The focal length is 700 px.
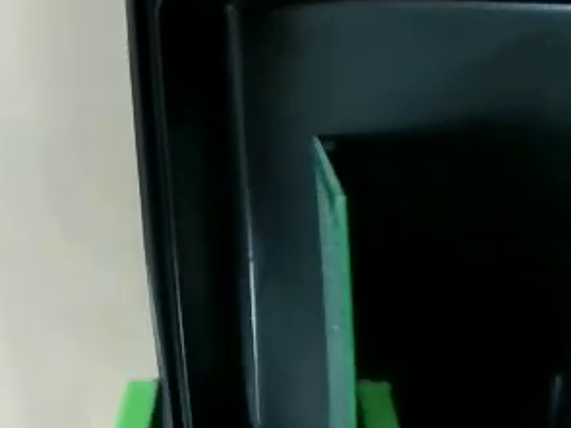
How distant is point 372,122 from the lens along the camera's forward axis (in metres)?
0.176

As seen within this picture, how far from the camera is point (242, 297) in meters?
0.227

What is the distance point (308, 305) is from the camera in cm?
21.0

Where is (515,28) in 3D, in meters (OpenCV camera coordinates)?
(0.050, -0.040, 0.141)

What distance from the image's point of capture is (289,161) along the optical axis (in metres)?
0.201

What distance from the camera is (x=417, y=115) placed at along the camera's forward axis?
166mm

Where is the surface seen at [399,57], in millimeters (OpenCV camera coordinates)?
(28, -38, 166)

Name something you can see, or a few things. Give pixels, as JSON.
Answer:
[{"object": "BCB", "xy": [331, 328]}]

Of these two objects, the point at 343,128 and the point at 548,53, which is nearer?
the point at 548,53

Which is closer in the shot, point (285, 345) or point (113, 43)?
point (285, 345)

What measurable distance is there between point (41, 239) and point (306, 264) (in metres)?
0.187

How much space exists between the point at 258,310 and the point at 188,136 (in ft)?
0.209

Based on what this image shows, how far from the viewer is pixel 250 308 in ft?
0.748

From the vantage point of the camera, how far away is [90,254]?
30.5 centimetres

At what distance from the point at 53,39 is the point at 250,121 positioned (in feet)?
0.423

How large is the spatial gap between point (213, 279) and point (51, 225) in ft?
0.473

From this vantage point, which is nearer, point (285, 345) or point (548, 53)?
point (548, 53)

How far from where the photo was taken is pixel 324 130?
0.189 meters
